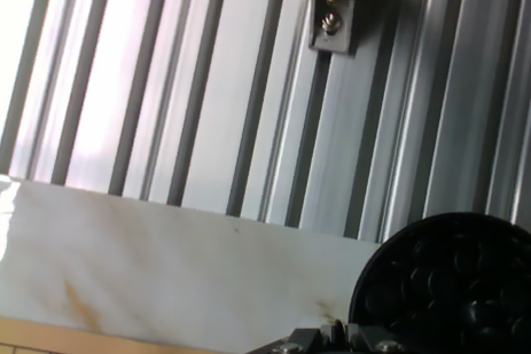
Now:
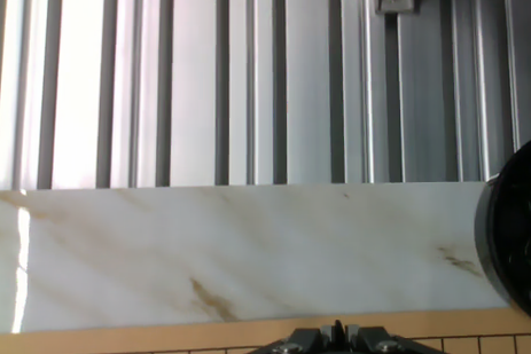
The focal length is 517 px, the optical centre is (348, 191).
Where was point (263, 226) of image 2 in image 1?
[148, 243]
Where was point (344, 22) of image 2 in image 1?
[276, 54]
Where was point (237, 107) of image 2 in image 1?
[150, 119]
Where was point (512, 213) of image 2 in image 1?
[384, 285]
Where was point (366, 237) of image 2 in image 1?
[248, 275]
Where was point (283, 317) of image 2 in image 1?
[146, 339]
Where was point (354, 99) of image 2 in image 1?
[269, 133]
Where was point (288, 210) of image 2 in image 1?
[177, 232]
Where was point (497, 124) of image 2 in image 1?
[405, 187]
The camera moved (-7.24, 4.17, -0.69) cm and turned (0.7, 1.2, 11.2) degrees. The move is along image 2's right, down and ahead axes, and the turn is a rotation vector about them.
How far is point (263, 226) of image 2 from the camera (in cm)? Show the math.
Match in image 1: (148, 243)
Lens distortion: small
With the camera's turn undone = (148, 243) rotated by (-0.7, -1.2, -11.2) degrees = (150, 289)
Disparity in x = 150 - 263 = -113 px
Pixels from centre = 150 - 348 = -198 px
Depth = (focal length * move right - pixels from centre * move ahead) / disparity = (517 * (-7.24) - (-198) * (-0.69)) / (-113) = (-3743.08 - 136.62) / (-113) = -3879.7 / (-113) = 34.3 cm
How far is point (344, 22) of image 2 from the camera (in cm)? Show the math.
Match in image 1: (276, 54)
Lens distortion: small
With the camera's turn undone = (276, 54) rotated by (-0.7, -1.2, -11.2) degrees = (241, 78)
Disparity in x = 241 - 344 = -103 px
Pixels from centre = 241 - 348 = -107 px
Depth = (focal length * move right - pixels from centre * move ahead) / disparity = (517 * (-7.24) - (-107) * (-0.69)) / (-103) = (-3743.08 - 73.83) / (-103) = -3816.91 / (-103) = 37.1 cm
